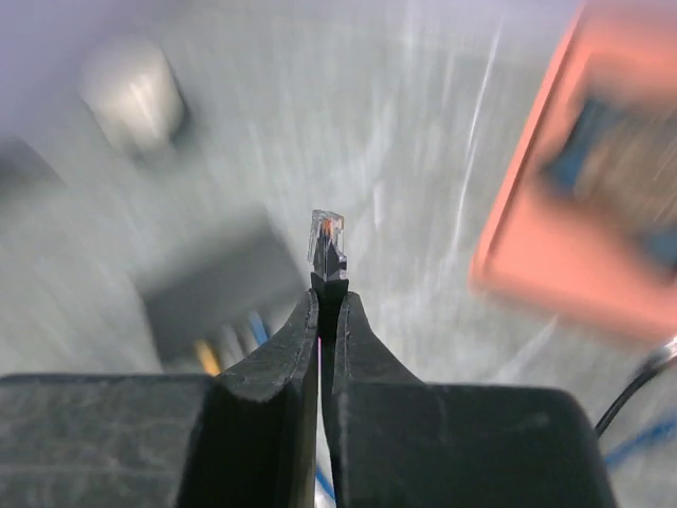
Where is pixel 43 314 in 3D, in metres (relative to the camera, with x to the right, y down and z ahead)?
(-0.327, 0.068, 0.445)

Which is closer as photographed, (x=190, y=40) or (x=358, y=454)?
(x=358, y=454)

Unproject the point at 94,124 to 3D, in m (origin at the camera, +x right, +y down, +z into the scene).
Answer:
(-0.327, -0.165, 0.535)

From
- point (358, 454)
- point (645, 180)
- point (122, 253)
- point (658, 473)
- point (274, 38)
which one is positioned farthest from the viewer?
point (274, 38)

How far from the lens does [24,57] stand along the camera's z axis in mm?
579

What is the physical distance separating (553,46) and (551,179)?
18.7 centimetres

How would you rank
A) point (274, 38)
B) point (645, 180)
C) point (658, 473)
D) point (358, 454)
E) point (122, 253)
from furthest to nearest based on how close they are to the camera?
1. point (274, 38)
2. point (122, 253)
3. point (645, 180)
4. point (658, 473)
5. point (358, 454)

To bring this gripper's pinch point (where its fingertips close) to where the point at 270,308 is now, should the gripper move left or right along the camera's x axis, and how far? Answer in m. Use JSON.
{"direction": "left", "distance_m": 0.068}

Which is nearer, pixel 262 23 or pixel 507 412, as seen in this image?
pixel 507 412

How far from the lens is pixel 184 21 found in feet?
1.90

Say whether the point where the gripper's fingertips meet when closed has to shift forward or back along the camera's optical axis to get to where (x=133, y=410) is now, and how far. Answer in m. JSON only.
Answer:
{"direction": "back", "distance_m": 0.117}

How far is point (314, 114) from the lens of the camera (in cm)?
48.5

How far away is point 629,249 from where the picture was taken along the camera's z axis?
14.17 inches

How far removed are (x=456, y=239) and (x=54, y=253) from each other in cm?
44.7

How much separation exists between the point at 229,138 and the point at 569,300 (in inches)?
15.69

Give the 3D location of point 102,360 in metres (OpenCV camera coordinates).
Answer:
(-0.246, 0.110, 0.416)

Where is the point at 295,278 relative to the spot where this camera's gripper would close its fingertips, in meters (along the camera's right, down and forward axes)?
(-0.043, 0.007, 0.245)

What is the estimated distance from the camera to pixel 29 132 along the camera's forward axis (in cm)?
54.8

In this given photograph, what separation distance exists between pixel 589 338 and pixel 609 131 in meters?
0.19

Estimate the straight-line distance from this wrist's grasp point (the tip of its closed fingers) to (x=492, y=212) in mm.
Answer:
266

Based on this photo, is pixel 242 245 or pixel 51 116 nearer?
pixel 242 245

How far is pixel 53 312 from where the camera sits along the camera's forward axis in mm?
445

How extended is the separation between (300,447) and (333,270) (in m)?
0.07

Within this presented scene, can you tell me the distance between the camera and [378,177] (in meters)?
0.44

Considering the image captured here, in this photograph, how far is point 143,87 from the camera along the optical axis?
1.534 ft

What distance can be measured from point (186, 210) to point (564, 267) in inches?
15.31

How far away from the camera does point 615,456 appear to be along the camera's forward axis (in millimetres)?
321
